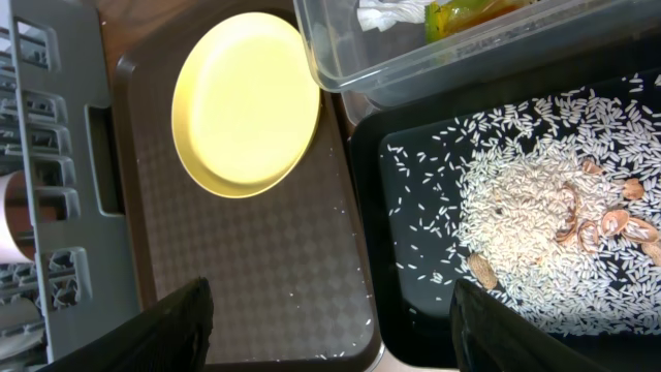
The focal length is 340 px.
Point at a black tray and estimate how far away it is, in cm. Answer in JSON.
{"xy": [413, 284], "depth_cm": 27.5}
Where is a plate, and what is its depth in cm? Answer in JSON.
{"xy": [246, 102], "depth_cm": 35.2}
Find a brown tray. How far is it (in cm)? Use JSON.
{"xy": [258, 268], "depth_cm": 34.3}
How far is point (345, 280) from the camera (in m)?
0.300
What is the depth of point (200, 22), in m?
0.385
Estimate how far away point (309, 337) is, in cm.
31.5
